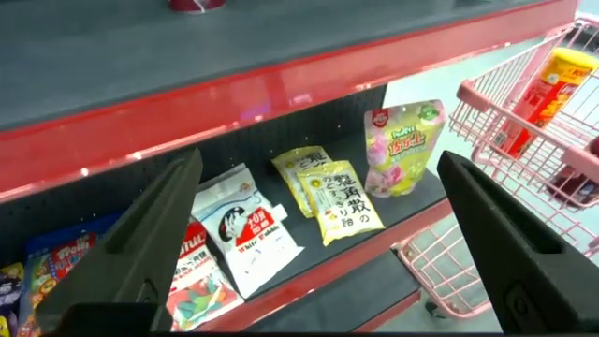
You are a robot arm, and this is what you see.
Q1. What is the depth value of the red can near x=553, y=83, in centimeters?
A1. I'd estimate 52.9 cm.

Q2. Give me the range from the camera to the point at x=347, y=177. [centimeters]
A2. 68.4 cm or so.

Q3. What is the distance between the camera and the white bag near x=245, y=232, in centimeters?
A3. 56.3 cm or so.

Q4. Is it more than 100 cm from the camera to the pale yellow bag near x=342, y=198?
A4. No.

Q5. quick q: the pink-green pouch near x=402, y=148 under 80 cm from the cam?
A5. Yes.

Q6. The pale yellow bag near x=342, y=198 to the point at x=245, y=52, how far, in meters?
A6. Just about 0.441 m.

